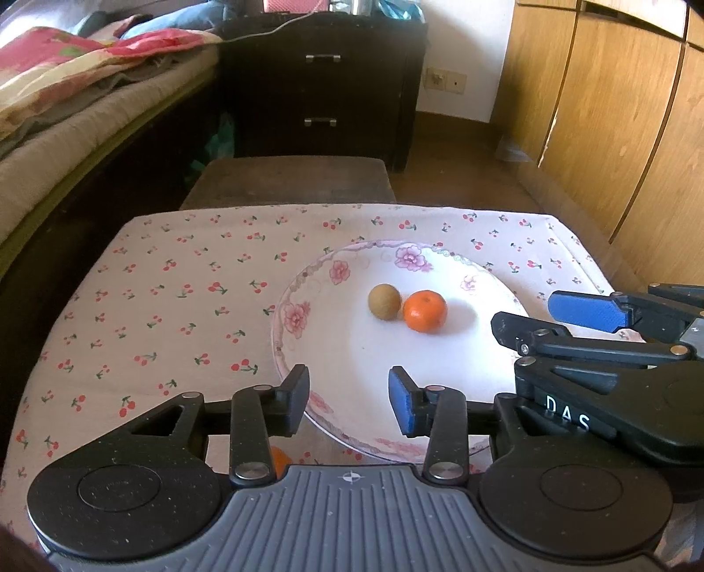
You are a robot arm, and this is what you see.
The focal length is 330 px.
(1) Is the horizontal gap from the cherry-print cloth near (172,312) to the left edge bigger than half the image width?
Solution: No.
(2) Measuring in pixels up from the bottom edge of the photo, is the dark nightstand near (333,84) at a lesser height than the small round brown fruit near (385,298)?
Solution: No.
